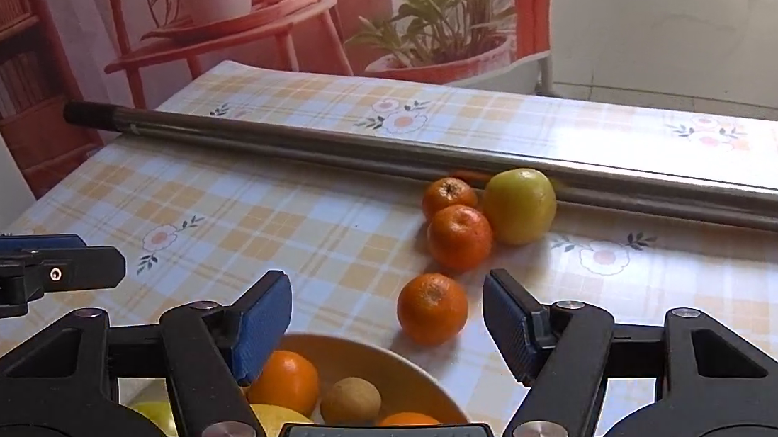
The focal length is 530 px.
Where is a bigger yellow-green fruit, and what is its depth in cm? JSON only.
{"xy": [518, 202], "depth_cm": 30.5}
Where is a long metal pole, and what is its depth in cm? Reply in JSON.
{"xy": [596, 186], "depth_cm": 32.4}
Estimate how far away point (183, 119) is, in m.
0.497
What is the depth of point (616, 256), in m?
0.299
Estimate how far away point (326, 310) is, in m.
0.305
